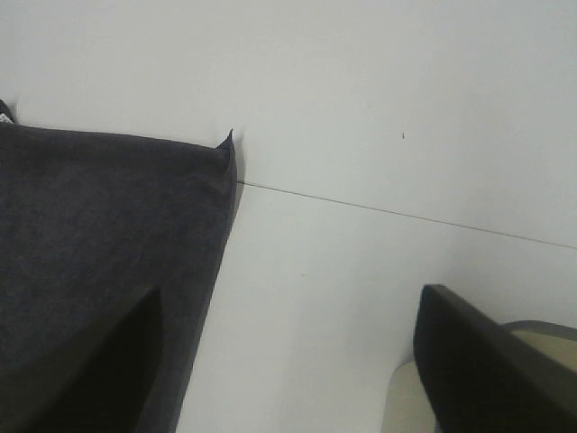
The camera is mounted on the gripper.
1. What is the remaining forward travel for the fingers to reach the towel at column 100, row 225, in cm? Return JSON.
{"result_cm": 32.1}
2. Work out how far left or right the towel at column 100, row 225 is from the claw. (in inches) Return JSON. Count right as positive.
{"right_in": -7.2}
